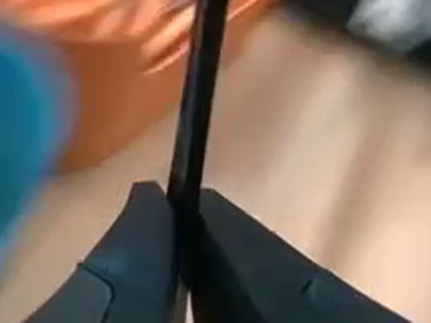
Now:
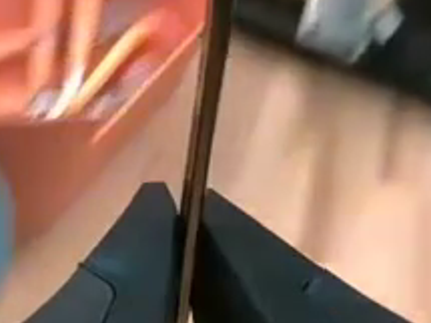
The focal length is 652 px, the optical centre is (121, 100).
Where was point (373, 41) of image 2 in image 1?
[428, 33]
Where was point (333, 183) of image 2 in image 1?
[377, 157]
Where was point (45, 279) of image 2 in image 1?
[96, 204]
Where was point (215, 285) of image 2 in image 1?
on the gripper
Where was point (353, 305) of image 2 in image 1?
on the gripper
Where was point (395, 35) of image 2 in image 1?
out of view
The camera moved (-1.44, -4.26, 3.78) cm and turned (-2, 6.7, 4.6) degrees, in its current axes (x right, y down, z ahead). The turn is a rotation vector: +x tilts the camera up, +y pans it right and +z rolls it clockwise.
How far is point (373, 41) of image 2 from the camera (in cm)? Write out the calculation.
In image 1: (428, 33)
Lens distortion: small
With the camera's turn undone = (428, 33) rotated by (2, -6.7, -4.6) degrees = (334, -7)
Shift in y = -7 - 41 = -48 px
Pixels from centre = -7 - 100 = -107 px
Depth = (focal length * move down - pixels from centre * move ahead) / shift = (652 * (-4.26) - (-107) * 3.78) / (-48) = (-2777.52 - (-404.46)) / (-48) = -2373.06 / (-48) = 49.4 cm
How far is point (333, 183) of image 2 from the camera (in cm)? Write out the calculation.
In image 1: (377, 157)
Lens distortion: small
With the camera's turn undone = (377, 157) rotated by (2, -6.7, -4.6) degrees = (295, 116)
Shift in y = 116 - 183 = -67 px
Pixels from centre = 116 - 100 = 16 px
Depth = (focal length * move down - pixels from centre * move ahead) / shift = (652 * (-4.26) - 16 * 3.78) / (-67) = (-2777.52 - 60.48) / (-67) = -2838 / (-67) = 42.4 cm
